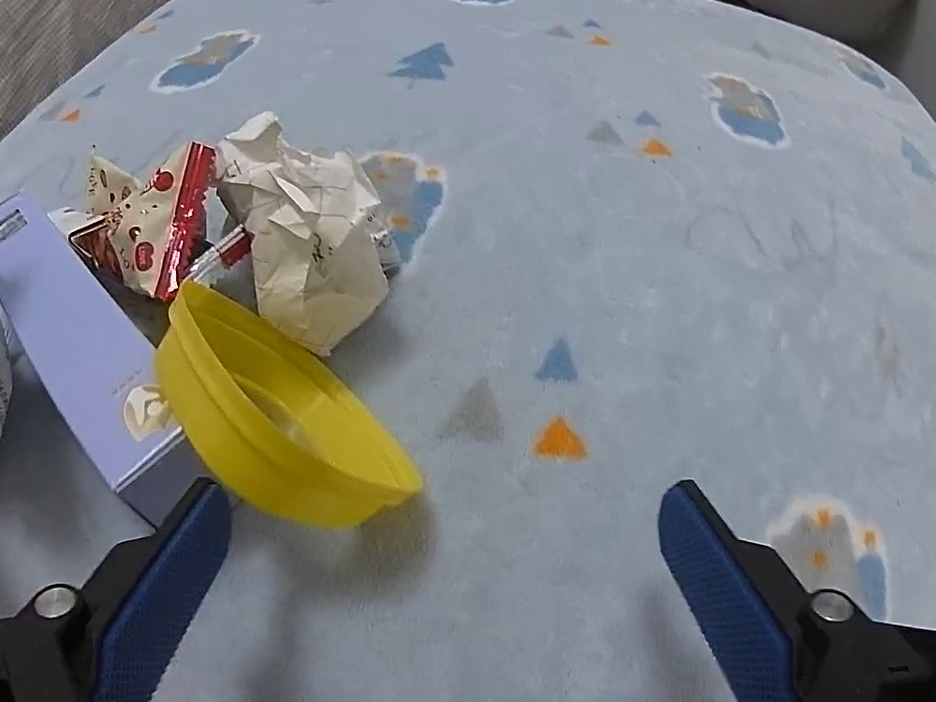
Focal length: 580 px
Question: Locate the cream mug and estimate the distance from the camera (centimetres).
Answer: Not in this picture.

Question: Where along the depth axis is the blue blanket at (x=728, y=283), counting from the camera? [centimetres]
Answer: 21.4

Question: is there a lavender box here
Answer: Yes.

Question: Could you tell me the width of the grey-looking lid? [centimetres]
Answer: Grey-looking lid not visible.

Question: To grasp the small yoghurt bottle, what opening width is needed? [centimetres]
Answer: Small yoghurt bottle not found.

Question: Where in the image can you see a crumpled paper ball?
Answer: (x=307, y=241)

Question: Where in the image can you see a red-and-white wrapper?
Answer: (x=153, y=226)

